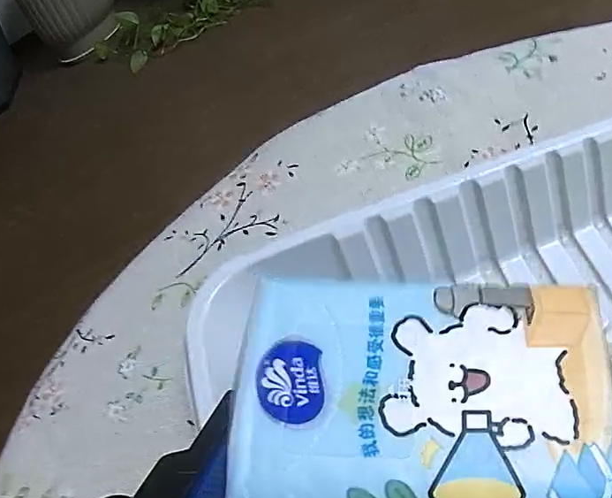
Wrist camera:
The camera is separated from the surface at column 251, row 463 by 95 millimetres.
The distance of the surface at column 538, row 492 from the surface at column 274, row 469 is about 47 millimetres.
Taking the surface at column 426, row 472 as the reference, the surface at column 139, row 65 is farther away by 1203 millimetres.
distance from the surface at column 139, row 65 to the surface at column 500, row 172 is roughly 1309 millimetres
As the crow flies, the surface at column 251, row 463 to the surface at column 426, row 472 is 32 millimetres.
